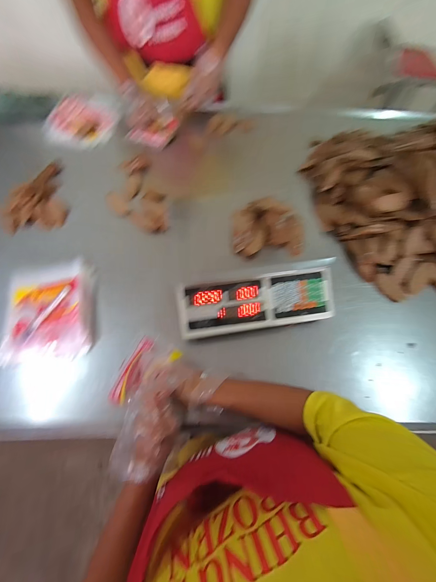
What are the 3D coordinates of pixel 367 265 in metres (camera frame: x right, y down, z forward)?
(0.374, -0.059, 0.569)

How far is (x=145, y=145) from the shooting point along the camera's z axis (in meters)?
0.789

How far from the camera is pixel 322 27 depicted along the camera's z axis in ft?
4.793

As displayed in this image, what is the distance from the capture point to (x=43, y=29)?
165.1 centimetres

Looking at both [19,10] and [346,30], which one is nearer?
[346,30]

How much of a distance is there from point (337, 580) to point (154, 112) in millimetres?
1088

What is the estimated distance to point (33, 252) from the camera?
1.976 feet

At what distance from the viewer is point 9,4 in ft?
5.047

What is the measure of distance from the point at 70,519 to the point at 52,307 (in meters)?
1.207

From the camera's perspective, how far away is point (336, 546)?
0.153 metres

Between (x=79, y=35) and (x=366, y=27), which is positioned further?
(x=366, y=27)

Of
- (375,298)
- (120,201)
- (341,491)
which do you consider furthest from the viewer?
(120,201)

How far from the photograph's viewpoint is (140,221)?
649mm

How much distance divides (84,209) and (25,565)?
57.61 inches

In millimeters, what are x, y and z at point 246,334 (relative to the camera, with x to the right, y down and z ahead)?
(65, 98, 502)

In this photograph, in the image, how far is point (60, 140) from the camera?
2.684 feet

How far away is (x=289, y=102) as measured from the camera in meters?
1.829

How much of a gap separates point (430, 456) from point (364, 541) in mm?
109

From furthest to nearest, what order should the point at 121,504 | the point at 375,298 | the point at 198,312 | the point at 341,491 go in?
the point at 375,298 > the point at 198,312 > the point at 121,504 > the point at 341,491

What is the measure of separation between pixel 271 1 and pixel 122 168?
1.678m

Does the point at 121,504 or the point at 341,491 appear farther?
the point at 121,504

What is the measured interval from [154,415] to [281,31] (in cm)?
227.8

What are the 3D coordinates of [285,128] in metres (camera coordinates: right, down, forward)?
(0.311, -0.727, 1.080)
